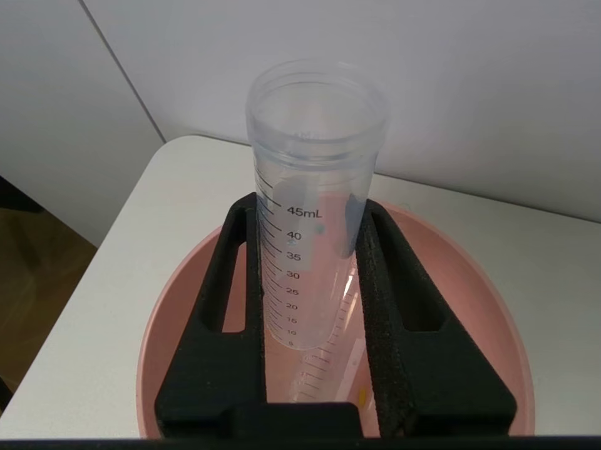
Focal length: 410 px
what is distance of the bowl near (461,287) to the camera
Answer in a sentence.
The camera is 178 mm from the bowl near (461,287).
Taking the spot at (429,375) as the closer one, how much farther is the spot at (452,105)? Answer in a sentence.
It's 138 mm deeper.
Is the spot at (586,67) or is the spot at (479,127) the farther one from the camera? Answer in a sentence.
The spot at (479,127) is deeper.
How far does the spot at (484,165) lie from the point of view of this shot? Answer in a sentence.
It's 241 mm away.
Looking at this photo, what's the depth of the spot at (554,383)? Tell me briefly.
Maybe 216 mm.
